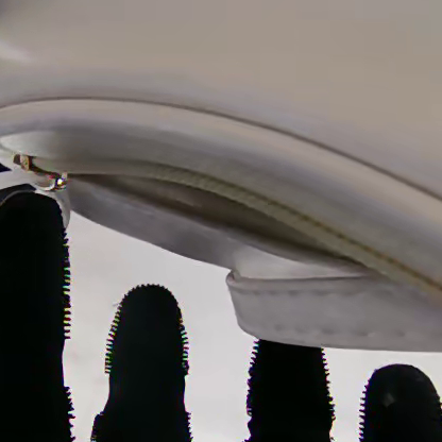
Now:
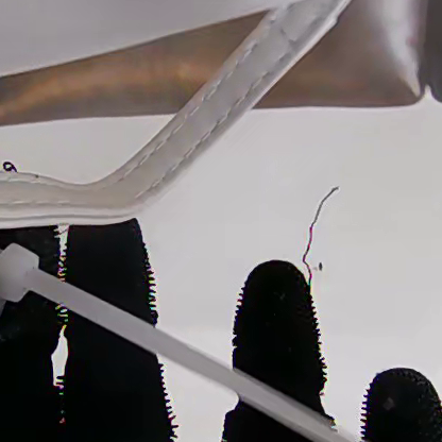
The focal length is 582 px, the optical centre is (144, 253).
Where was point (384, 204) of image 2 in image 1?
out of view
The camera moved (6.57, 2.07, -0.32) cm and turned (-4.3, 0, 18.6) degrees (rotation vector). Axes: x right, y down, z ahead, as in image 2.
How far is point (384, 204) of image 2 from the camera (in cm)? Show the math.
Match in image 1: out of view, so can't triangulate
Estimated depth ≈ 42.1 cm
